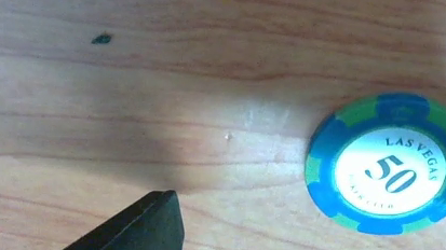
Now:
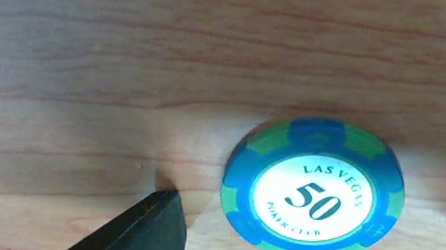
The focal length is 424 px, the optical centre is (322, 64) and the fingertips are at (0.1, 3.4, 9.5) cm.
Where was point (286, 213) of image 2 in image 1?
[363, 186]
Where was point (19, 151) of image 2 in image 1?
[122, 119]
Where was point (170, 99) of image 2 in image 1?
[267, 71]
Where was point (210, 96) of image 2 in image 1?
[305, 69]
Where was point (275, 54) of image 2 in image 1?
[370, 31]
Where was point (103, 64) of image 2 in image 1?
[211, 36]
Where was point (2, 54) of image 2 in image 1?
[122, 25]
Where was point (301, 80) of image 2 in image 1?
[391, 56]
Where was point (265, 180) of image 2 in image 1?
[348, 152]
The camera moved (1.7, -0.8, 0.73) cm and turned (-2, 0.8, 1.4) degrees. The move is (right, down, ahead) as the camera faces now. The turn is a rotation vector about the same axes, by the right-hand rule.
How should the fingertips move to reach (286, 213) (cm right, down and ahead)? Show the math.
In image 1: (363, 186)
Lens distortion: small
With the camera's turn undone = (363, 186) rotated by (2, -0.8, -1.4) degrees = (359, 169)
Shift in x = 359 - 286 = 73 px
Pixels from centre = 359 - 322 = 37 px
Depth = (focal length × move right - pixels from centre × move ahead) / shift = (424 × 1.7 - 37 × 0.73) / 73 = (720.8 - 27.01) / 73 = 693.79 / 73 = 9.5 cm
Right of the camera = (x - centre x) × depth / focal length = (286 - 322) × 9.5 / 424 = -0.8 cm
Down from the camera = (y - centre y) × depth / focal length = (213 - 64) × 9.5 / 424 = 3.3 cm
From the fingertips = (right, down, depth) - fingertips = (-0.8, 3.3, 9.5) - (0.1, 3.4, 9.5) = (-0.9, -0.1, 0.0) cm
Between the fingers? yes
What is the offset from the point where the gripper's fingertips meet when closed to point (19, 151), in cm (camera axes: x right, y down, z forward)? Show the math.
In image 1: (122, 119)
Lens distortion: small
With the camera's turn undone = (122, 119) rotated by (2, -0.8, -1.4) degrees = (117, 109)
Shift in x = 117 - 19 = 98 px
Pixels from centre = 117 - 322 = -205 px
Depth = (focal length × move right - pixels from centre × move ahead) / shift = (424 × 1.7 - (-205) × 0.73) / 98 = (720.8 - (-149.65)) / 98 = 870.45 / 98 = 8.9 cm
Right of the camera = (x - centre x) × depth / focal length = (19 - 322) × 8.9 / 424 = -6.4 cm
Down from the camera = (y - centre y) × depth / focal length = (151 - 64) × 8.9 / 424 = 1.8 cm
From the fingertips = (right, down, depth) - fingertips = (-6.4, 1.8, 8.9) - (0.1, 3.4, 9.5) = (-6.5, -1.6, -0.6) cm
Between the fingers? no
